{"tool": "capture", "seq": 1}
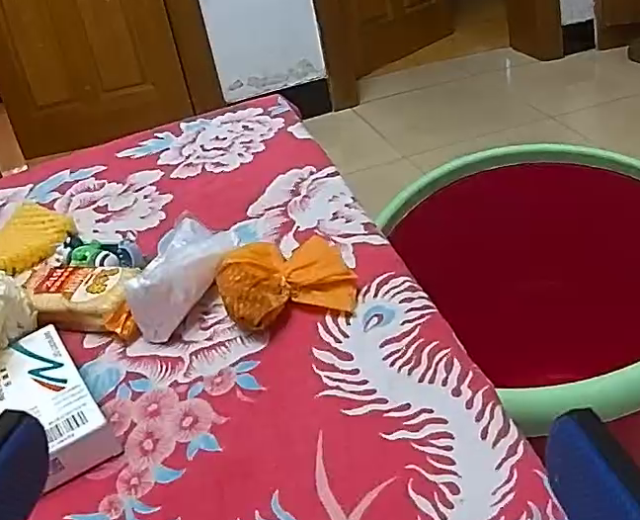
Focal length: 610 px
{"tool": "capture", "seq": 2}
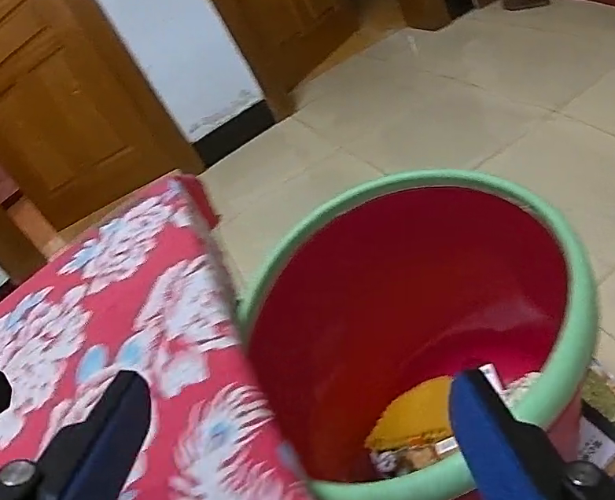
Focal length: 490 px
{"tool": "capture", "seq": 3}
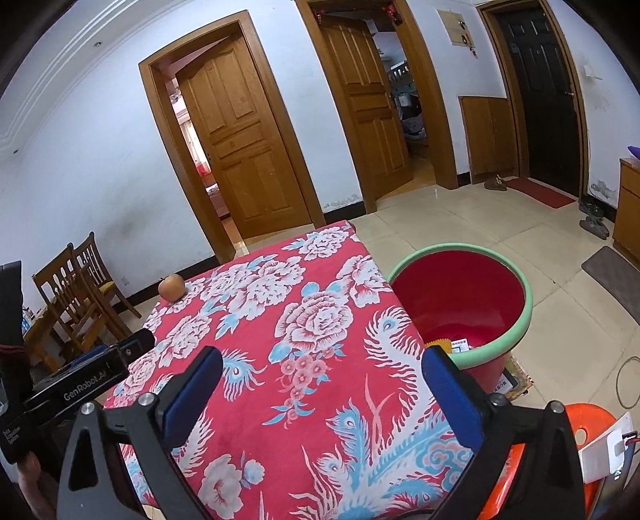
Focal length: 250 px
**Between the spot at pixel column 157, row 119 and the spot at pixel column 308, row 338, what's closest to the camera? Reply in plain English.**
The spot at pixel column 308, row 338 is in front.

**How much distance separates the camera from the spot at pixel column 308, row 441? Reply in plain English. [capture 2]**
Close to 380 mm.

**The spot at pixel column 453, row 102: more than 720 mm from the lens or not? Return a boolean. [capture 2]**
True

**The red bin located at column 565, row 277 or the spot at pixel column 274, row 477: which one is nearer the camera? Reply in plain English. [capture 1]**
I'd say the spot at pixel column 274, row 477.

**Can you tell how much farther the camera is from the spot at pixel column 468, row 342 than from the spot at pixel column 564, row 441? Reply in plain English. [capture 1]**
About 392 mm further away.

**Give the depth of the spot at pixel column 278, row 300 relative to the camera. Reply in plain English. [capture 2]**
The depth is 373 mm.

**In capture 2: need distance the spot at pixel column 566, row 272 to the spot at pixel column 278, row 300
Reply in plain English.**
Just about 213 mm.

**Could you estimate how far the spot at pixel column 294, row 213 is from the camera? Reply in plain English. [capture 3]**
I'd say 2165 mm.

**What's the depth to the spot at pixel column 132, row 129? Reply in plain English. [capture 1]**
That's 2172 mm.

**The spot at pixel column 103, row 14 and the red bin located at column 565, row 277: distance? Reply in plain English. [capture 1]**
I'd say 1965 mm.

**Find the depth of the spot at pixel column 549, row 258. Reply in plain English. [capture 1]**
455 mm from the camera.

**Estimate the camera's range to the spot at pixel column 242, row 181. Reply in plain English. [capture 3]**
Somewhere near 2066 mm.

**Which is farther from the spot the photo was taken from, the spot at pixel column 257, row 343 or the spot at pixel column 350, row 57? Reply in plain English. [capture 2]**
Looks like the spot at pixel column 350, row 57.

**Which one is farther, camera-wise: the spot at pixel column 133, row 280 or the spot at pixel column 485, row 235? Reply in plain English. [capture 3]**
It would be the spot at pixel column 133, row 280.

